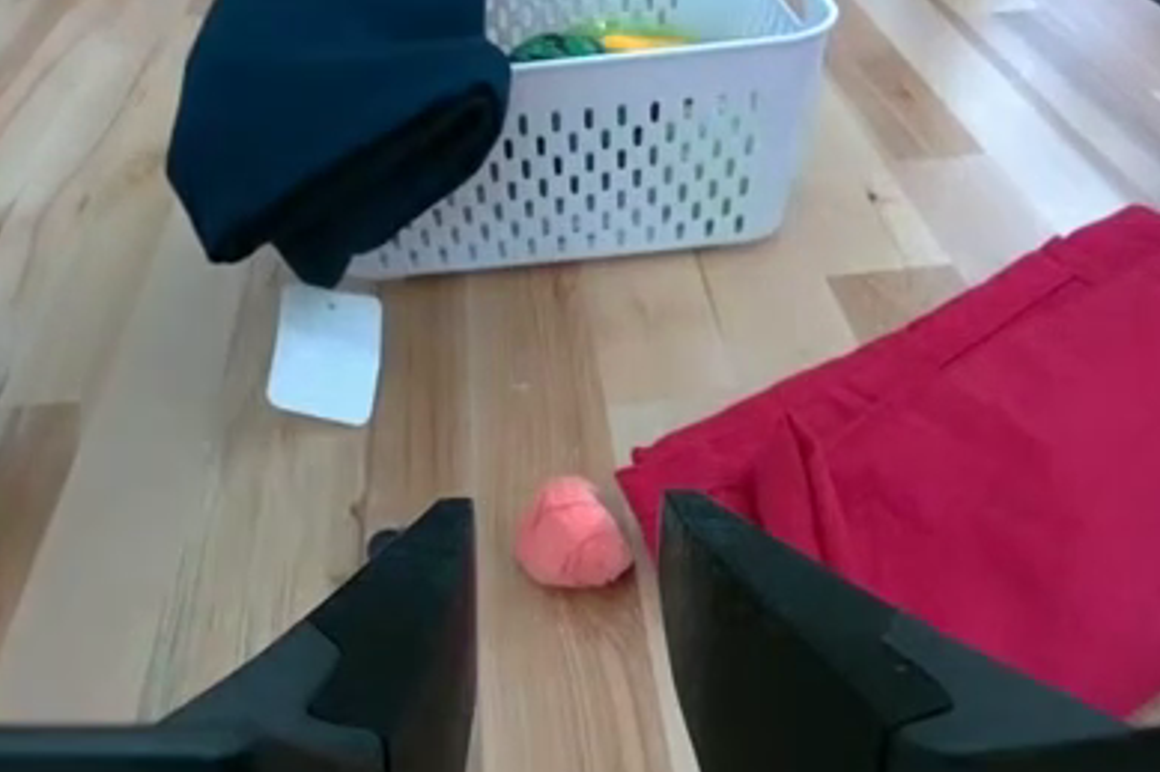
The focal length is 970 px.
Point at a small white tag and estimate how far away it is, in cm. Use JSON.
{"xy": [326, 362], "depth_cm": 32.3}
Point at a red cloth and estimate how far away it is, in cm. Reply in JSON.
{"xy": [1080, 466], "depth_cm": 26.4}
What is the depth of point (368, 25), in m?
0.328
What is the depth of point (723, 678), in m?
0.085
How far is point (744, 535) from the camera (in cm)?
9.3
